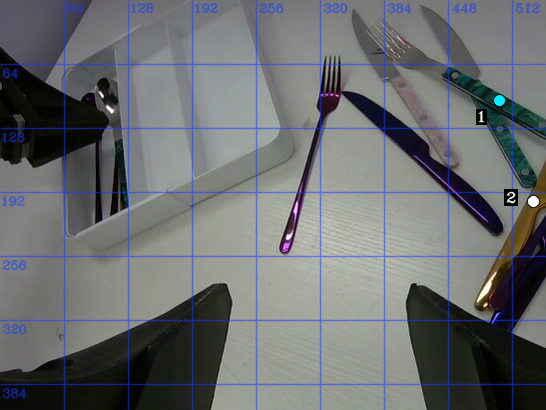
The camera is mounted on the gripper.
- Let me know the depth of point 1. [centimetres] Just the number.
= 33.5
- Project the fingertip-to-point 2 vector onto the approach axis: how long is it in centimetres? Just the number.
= 14.4
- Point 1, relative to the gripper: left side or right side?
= right
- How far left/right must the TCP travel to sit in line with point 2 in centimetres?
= 17.1 to the right
